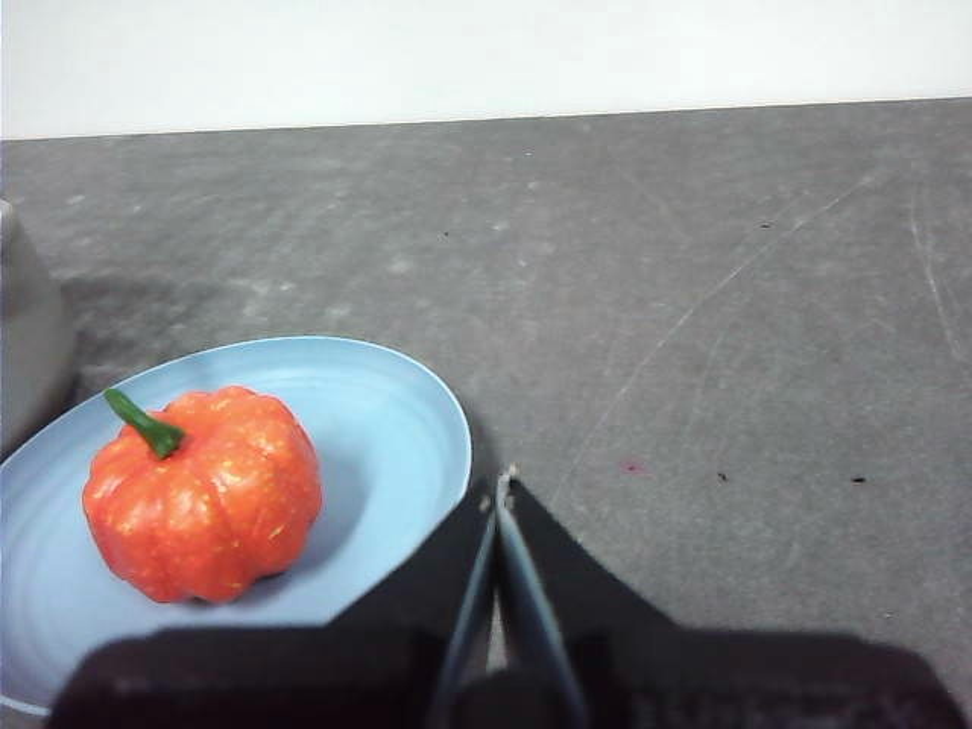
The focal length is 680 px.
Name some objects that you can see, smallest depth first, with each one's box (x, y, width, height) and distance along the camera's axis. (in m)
- orange pumpkin: [82, 386, 240, 215]; 0.226 m
- gray pot: [0, 200, 76, 257]; 0.311 m
- light blue plate: [0, 337, 471, 377]; 0.316 m

